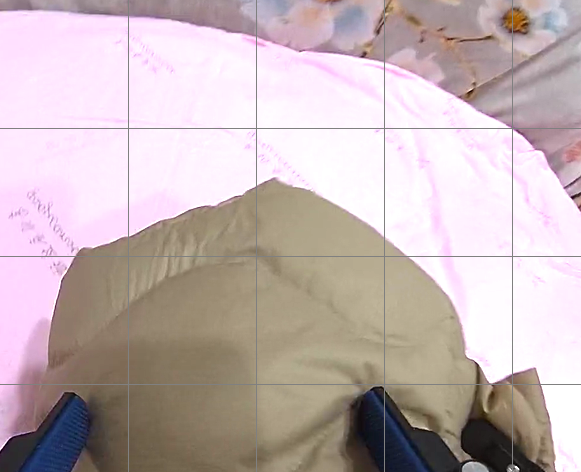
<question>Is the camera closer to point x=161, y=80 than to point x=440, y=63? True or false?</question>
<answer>true</answer>
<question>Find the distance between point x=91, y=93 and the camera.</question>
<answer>0.361 meters.</answer>
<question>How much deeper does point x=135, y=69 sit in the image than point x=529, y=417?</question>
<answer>I'd say 0.240 meters.</answer>
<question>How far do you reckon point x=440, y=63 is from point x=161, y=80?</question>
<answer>approx 0.453 meters</answer>
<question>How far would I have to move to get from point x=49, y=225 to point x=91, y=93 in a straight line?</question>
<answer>My estimate is 0.187 meters.</answer>
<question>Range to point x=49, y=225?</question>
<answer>That's 0.250 meters.</answer>
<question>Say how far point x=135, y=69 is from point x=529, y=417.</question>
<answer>Straight line: 0.474 meters.</answer>
